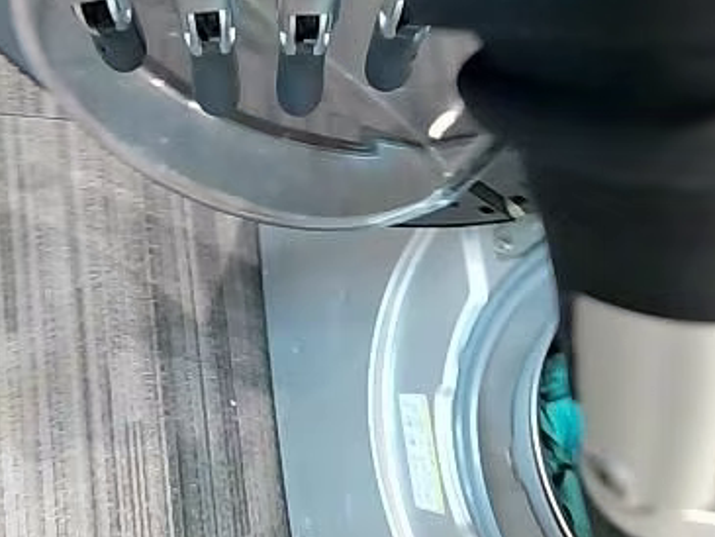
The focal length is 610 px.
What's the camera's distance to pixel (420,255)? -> 475 mm
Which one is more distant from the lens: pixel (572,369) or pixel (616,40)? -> pixel (572,369)
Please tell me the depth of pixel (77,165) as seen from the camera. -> 571 mm
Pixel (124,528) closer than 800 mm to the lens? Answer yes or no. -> yes
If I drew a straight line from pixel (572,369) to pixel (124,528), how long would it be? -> 582 mm
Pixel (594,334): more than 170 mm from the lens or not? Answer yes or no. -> no
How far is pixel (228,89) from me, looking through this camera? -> 185 mm
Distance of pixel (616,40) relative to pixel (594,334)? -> 34 mm
